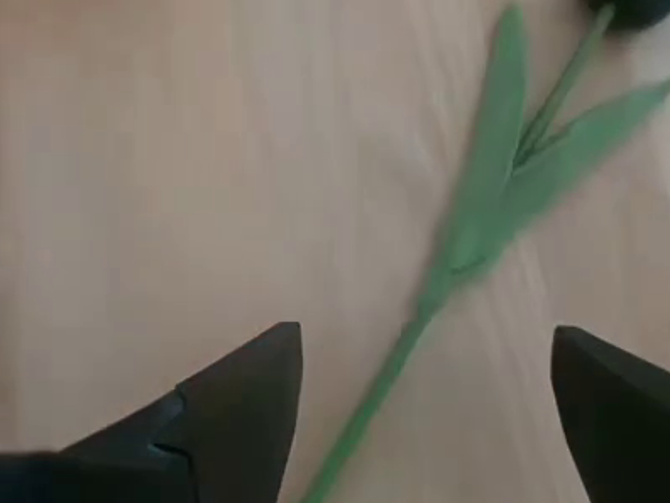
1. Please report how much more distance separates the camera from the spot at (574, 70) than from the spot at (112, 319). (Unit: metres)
0.022
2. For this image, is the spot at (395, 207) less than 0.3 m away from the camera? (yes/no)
Yes.
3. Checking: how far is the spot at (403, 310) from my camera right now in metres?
0.146
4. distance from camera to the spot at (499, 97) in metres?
0.159
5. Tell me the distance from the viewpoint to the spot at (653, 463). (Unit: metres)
0.070
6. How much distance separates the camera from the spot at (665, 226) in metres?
0.157
